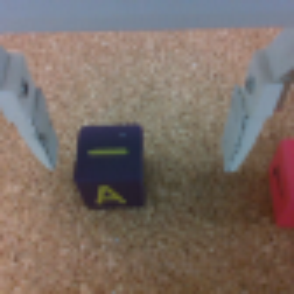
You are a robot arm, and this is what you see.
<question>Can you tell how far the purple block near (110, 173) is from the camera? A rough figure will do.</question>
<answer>0.18 meters</answer>
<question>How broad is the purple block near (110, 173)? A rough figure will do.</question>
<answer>0.03 meters</answer>
